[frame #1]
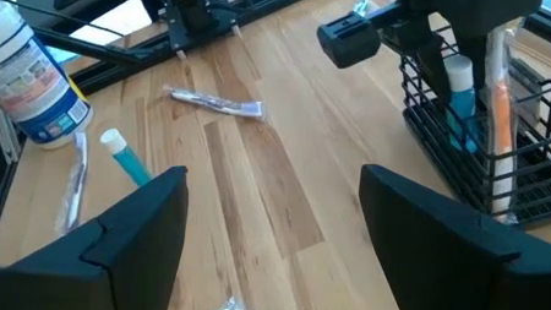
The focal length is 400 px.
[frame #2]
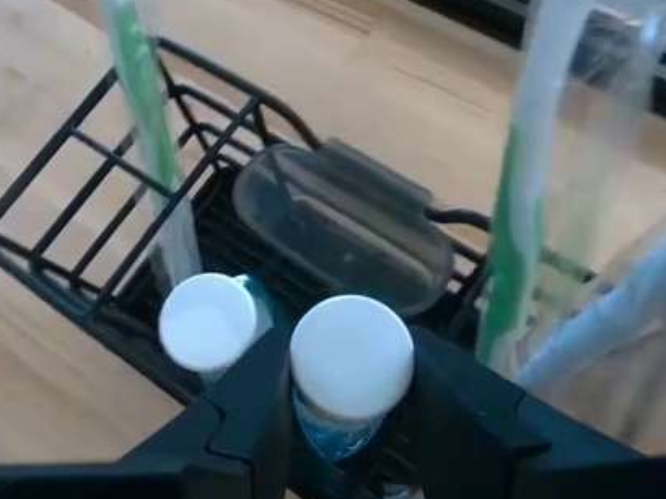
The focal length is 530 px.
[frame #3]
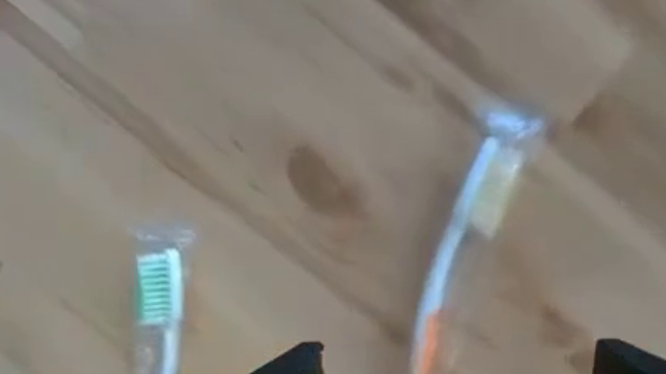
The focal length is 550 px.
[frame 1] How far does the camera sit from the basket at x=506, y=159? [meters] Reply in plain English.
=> Depth: 0.262 m.
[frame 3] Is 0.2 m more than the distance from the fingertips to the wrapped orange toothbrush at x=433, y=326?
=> yes
